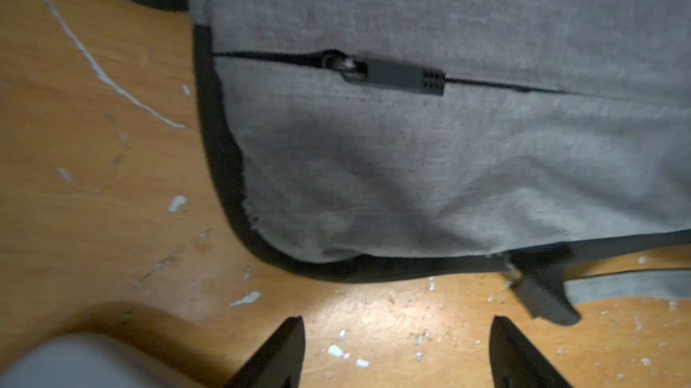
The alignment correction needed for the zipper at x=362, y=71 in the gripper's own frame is 8mm to the left and 76mm up.
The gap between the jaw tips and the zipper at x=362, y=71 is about 85mm.
